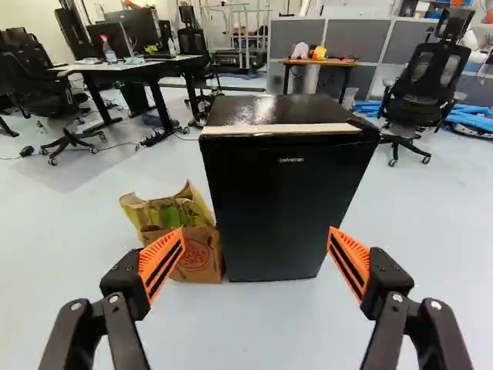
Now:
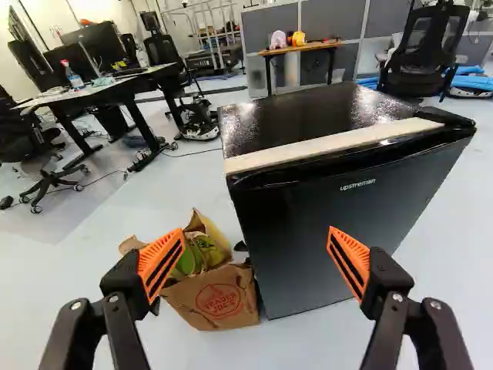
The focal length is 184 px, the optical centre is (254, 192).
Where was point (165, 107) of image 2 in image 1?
[185, 95]
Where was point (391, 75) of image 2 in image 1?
[393, 100]
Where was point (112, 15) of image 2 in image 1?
[155, 1]
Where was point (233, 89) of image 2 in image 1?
[253, 89]
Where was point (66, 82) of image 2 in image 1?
[101, 55]
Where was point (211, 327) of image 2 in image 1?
[181, 277]
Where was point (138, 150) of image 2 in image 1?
[153, 128]
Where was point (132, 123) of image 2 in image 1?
[153, 104]
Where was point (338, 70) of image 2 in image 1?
[351, 89]
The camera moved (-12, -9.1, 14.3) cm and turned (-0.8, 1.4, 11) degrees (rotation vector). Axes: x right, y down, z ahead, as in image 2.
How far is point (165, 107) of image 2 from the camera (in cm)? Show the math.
Same point in image 1: (185, 95)
Lens distortion: small
With the camera's turn undone = (185, 95) rotated by (0.8, -1.4, -11) degrees = (161, 106)
Shift in x = 161 - 165 = -4 px, too small to triangulate
Estimated depth ≈ 354.0 cm
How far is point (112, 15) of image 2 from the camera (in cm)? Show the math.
Same point in image 1: (155, 1)
Lens distortion: too large to triangulate
Estimated depth ≈ 492.4 cm
